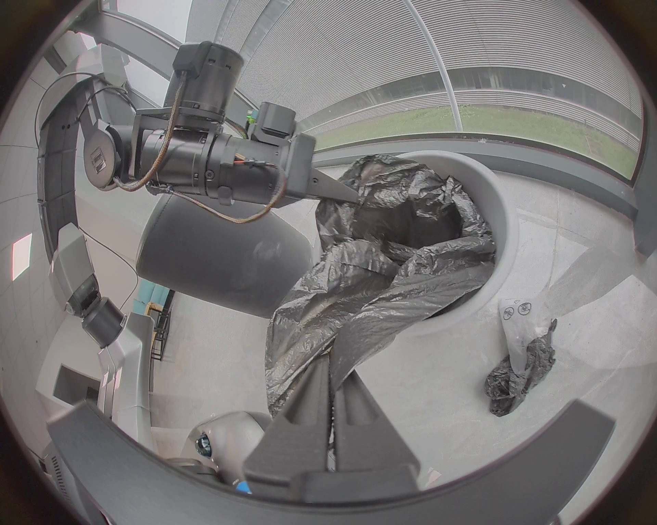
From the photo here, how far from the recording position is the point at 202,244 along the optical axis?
12.19 inches

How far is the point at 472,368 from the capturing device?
0.235 metres

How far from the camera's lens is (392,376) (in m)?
0.315

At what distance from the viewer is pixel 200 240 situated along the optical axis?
0.304 meters

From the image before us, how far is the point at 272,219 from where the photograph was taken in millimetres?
441

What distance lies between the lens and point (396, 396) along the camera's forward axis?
0.955 ft

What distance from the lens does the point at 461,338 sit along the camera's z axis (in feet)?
0.890

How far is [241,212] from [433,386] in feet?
1.729

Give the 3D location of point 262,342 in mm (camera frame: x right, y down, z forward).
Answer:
(-240, 292, 594)

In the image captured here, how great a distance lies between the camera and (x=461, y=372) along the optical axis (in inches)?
9.65

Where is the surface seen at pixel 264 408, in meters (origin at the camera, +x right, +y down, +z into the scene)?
(-0.210, 0.481, 0.464)

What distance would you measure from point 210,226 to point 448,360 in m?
0.532

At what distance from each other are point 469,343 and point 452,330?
0.043 metres

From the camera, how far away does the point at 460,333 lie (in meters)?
0.276

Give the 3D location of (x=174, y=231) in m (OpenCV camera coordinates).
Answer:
(-0.289, -0.060, 0.266)
